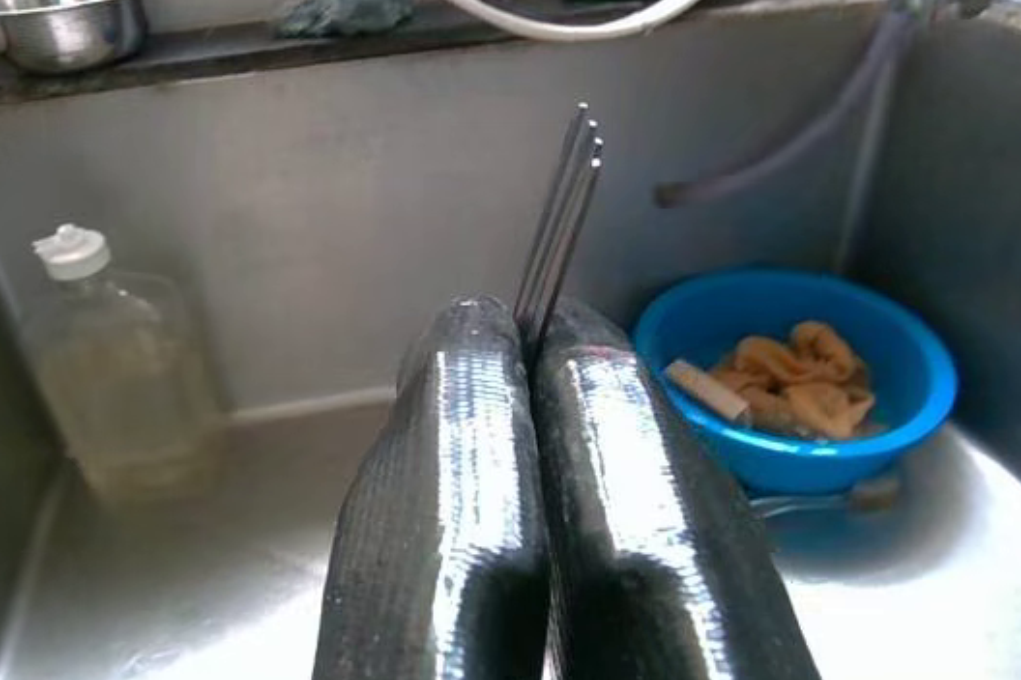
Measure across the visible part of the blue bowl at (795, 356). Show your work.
True size ≈ 14.7 cm
Edge pixels: (729, 273), (884, 468)
Size in the image = sqrt((884 - 729)^2 + (468 - 273)^2) = 249 px
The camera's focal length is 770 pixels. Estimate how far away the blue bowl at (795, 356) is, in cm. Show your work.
Depth = focal length * true size / size in the image = 770 * 14.7 / 249 = 45.5 cm
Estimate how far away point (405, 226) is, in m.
0.441
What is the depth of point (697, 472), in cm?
6.2
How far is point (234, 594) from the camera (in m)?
0.386
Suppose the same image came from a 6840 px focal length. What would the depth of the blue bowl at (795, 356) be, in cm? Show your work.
Depth = focal length * true size / size in the image = 6840 * 14.7 / 249 = 403.8 cm
